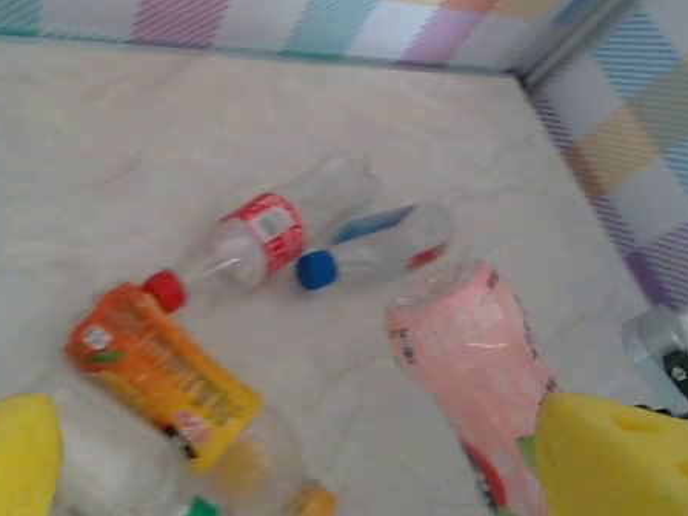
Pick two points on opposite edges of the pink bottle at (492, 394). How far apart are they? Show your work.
True size ≈ 5.3 cm
Opposite edges: (450, 422), (542, 363)
Apparent size = sqrt((542 - 450)^2 + (422 - 363)^2) = 109 px
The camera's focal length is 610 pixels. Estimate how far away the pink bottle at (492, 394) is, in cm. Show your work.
Depth = focal length * true size / apparent size = 610 * 5.3 / 109 = 29.7 cm
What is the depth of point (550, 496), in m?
0.089
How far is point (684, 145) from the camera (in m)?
0.745
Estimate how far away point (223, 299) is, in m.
0.481
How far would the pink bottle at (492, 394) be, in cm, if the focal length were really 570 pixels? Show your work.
Depth = focal length * true size / apparent size = 570 * 5.3 / 109 = 27.7 cm
